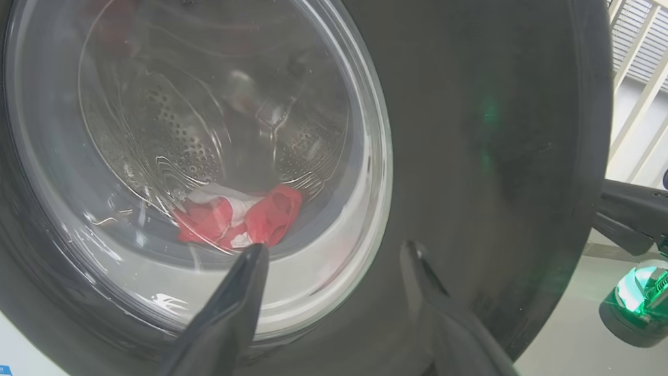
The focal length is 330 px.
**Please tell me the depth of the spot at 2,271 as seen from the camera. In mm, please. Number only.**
293

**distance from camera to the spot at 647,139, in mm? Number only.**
1461

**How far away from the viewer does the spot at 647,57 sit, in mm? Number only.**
1297

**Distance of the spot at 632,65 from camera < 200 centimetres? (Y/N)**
Y

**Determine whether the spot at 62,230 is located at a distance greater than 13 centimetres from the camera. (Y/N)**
Y

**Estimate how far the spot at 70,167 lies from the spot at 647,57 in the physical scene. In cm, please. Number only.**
185.6

